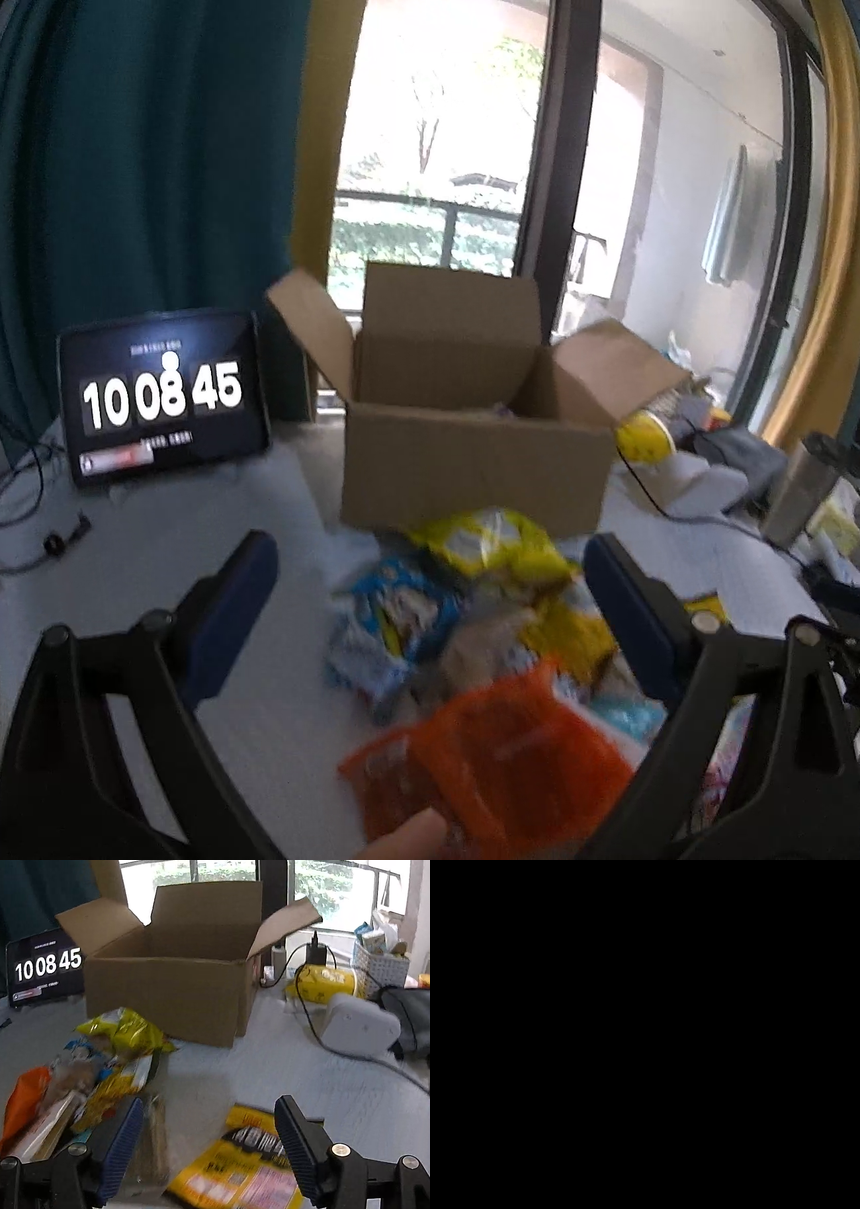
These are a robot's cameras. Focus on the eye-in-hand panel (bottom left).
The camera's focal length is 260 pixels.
[request] What depth would a depth sensor at the camera report for the grey pouch at pixel (419,1014)?
[reply] 33.3 cm
[request] Estimate depth: the basket at pixel (382,965).
[reply] 38.7 cm
[request] Check if point (375,1074) is closer to camera than the yellow pack at pixel (328,981). Answer yes or no.
[reply] yes
